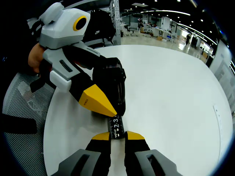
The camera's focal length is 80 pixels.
The camera is separated from pixel 174,47 by 249.0 cm.
The camera is separated from pixel 65,125 by 13.4 cm.
The camera is separated from pixel 161,98 by 16.2 cm.
The camera is separated from pixel 132,41 by 253.6 cm.
The camera is separated from pixel 146,96 by 16.8 cm.
The camera is separated from pixel 133,94 by 17.4 cm.
